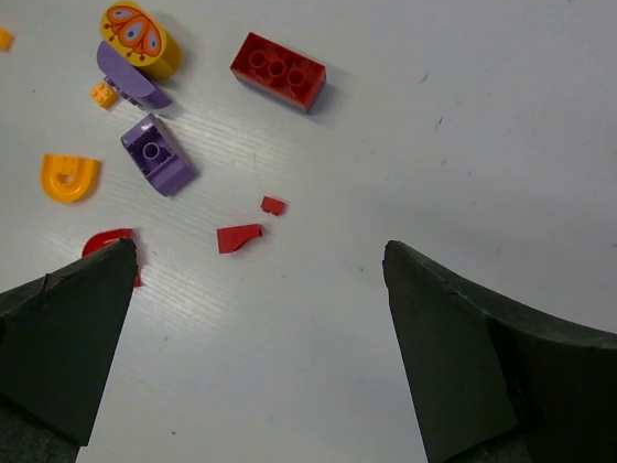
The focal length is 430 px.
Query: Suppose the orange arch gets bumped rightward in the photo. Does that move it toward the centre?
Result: yes
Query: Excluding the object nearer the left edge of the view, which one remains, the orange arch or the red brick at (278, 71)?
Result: the red brick
